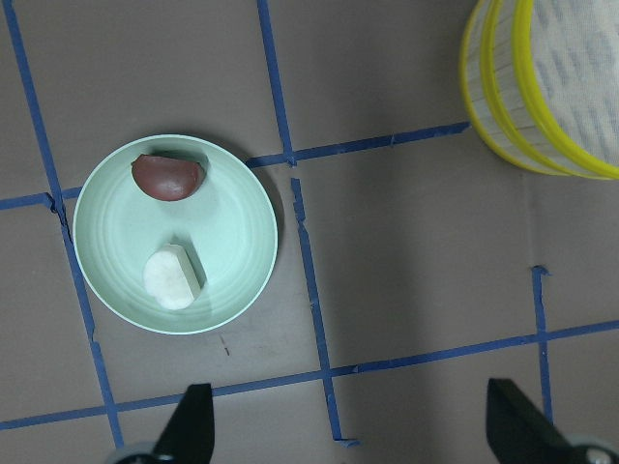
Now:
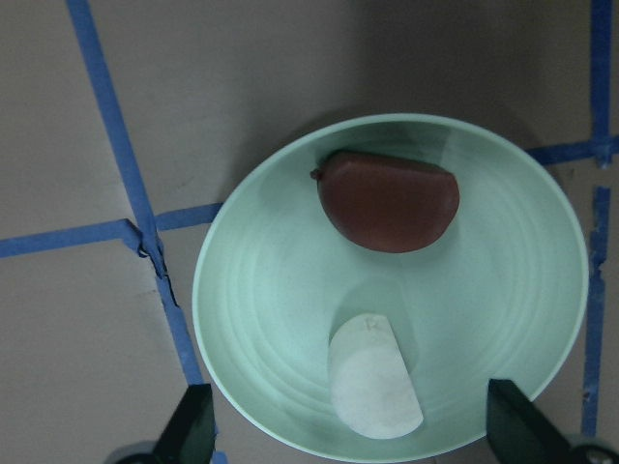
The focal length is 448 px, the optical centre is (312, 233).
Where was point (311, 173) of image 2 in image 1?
[131, 163]
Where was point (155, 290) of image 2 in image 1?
[60, 233]
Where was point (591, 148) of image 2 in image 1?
[284, 157]
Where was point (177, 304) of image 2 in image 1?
[71, 242]
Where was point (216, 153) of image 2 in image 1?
[93, 158]
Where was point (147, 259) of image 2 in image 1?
[56, 214]
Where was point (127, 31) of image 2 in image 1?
[52, 100]
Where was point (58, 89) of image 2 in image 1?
[17, 126]
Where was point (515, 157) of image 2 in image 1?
[228, 156]
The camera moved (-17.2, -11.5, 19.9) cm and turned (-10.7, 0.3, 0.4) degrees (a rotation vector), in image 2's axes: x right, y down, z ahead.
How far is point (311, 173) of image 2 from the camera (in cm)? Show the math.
In image 1: (131, 163)
Lens distortion: small
With the camera's turn undone = (131, 163) rotated by (10.7, -0.3, -0.4) degrees = (119, 75)
Disparity in x = 119 - 311 = -192 px
Pixels from centre = 119 - 312 = -193 px
Depth = (focal length * move right - pixels from centre * move ahead) / disparity = (448 * (-17.2) - (-193) * 19.9) / (-192) = (-7705.6 - (-3840.7)) / (-192) = -3864.9 / (-192) = 20.1 cm
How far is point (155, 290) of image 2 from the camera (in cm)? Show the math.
In image 1: (60, 233)
Lens distortion: small
With the camera's turn undone = (60, 233) rotated by (10.7, -0.3, -0.4) degrees = (52, 150)
Disparity in y = 150 - 290 = -140 px
Pixels from centre = 150 - 233 = -83 px
Depth = (focal length * move down - pixels from centre * move ahead) / disparity = (448 * (-11.5) - (-83) * 19.9) / (-140) = (-5152 - (-1651.7)) / (-140) = -3500.3 / (-140) = 25.0 cm
